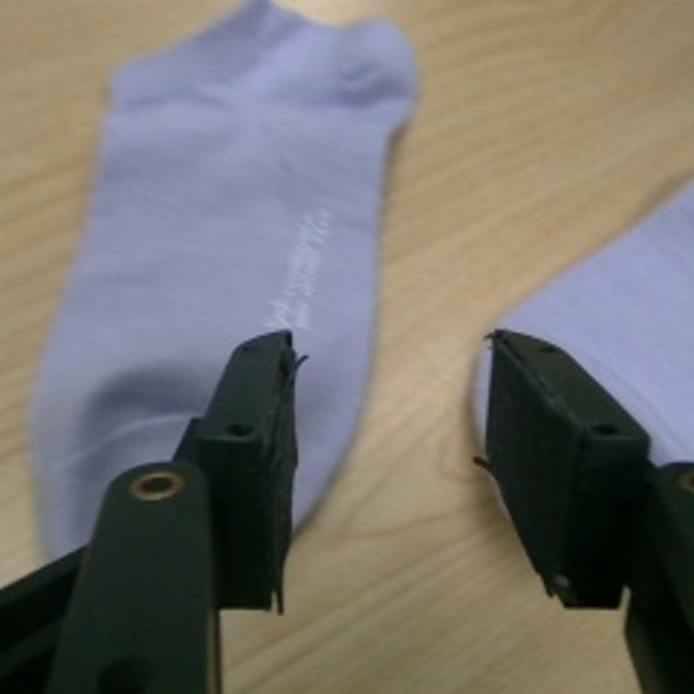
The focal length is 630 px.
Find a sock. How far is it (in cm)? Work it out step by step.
Pixel: (226, 253)
Edge pixels: (76, 263), (370, 314)
Size in the image = √((370 − 76)² + (314 − 263)²) = 298 px
True size ≈ 8.0 cm
Distance from the camera = focal length × true size ÷ size in the image = 630 × 8.0 ÷ 298 = 16.9 cm
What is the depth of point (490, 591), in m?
0.14
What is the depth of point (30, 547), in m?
0.14
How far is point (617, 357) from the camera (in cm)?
16.7
